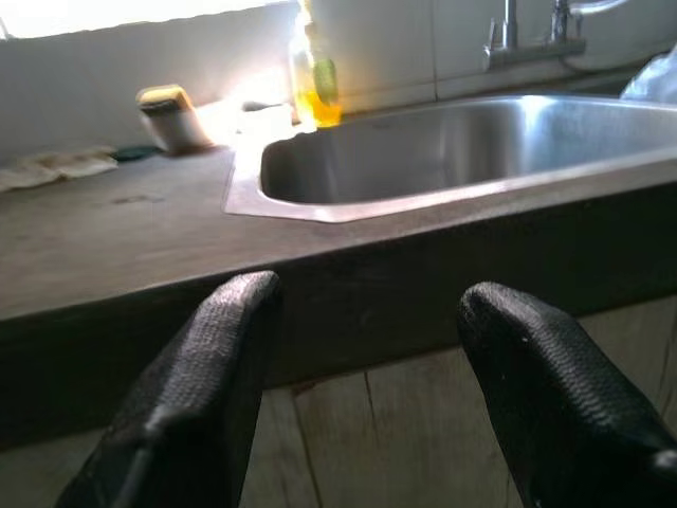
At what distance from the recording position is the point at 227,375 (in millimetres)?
62

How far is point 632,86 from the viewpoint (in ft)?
1.684

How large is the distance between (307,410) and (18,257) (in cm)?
22.8

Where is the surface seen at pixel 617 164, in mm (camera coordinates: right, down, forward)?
(180, -58, 280)

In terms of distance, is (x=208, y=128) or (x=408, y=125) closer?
(x=208, y=128)

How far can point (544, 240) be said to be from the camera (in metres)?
0.240

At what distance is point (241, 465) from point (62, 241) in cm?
31.7

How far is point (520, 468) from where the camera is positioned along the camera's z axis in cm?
7.4

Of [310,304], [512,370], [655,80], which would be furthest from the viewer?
[655,80]

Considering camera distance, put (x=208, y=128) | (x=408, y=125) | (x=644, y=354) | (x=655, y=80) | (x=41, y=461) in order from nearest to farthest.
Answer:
(x=41, y=461)
(x=644, y=354)
(x=655, y=80)
(x=208, y=128)
(x=408, y=125)

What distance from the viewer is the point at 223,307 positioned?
0.075 meters

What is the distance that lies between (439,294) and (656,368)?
0.215 metres

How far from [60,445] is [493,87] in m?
0.797

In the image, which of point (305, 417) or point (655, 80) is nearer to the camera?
point (305, 417)

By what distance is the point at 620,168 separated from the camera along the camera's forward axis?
27.0 centimetres

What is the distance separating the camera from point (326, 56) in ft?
2.155

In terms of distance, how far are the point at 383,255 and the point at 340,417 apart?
13.0 cm

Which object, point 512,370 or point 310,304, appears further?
point 310,304

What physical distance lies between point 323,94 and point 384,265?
50.0cm

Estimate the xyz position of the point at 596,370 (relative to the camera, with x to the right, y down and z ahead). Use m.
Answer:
(0.037, 0.017, 0.063)

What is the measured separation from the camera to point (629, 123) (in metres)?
0.501

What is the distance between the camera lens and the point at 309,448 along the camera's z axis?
302 mm

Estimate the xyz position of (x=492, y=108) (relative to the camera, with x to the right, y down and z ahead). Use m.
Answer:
(0.238, -0.230, 0.679)
